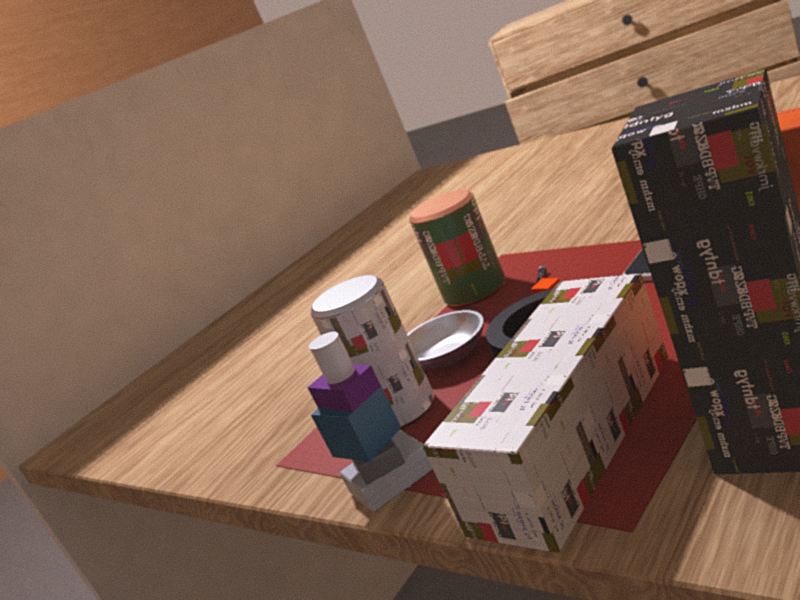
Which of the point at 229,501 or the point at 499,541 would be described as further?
the point at 229,501

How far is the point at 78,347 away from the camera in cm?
101.5

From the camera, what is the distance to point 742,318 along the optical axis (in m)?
0.39

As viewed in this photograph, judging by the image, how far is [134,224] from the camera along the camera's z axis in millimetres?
1089

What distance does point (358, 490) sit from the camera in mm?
553

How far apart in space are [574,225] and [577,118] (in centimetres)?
127.5

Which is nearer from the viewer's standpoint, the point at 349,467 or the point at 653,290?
the point at 349,467

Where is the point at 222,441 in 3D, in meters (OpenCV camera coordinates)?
(-0.180, 0.143, 0.769)

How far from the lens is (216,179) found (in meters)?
1.20

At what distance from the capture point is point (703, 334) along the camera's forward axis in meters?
0.41

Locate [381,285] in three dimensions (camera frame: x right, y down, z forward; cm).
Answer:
(-1.5, -1.2, 62.1)

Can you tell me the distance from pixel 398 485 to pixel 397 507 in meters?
0.02

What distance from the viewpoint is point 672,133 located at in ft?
1.19

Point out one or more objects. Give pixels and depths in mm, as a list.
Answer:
- can (376, 342): 613 mm

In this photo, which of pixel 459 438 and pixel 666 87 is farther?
pixel 666 87

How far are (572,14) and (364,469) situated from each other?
1829 mm

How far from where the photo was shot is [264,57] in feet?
4.23

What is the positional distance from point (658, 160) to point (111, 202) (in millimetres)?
876
